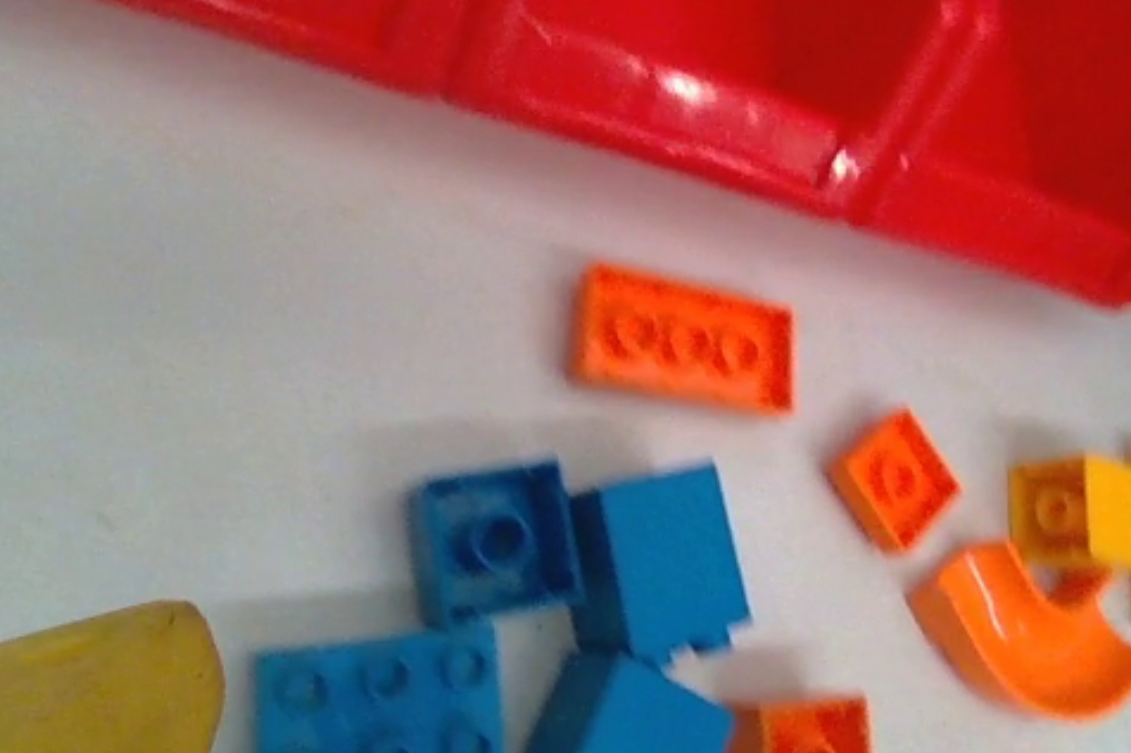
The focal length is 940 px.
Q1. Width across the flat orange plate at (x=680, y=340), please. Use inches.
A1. 1.3 in

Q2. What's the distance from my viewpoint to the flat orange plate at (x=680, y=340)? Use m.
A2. 0.258 m

